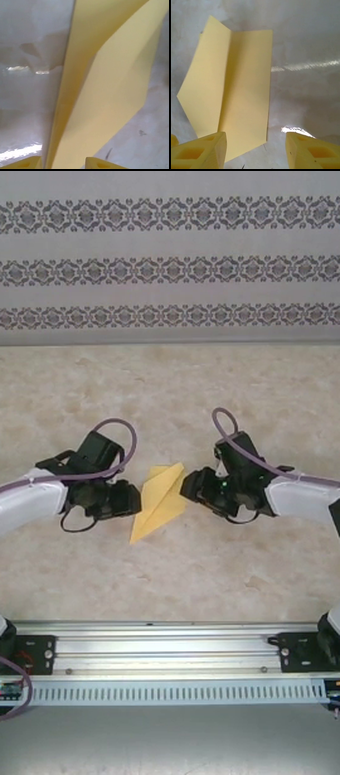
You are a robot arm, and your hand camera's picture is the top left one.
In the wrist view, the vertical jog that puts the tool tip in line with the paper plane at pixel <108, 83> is 22 millimeters up.
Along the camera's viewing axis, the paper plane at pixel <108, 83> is 146 millimeters out.
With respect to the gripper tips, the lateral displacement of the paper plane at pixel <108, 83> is 38 millimeters to the right.
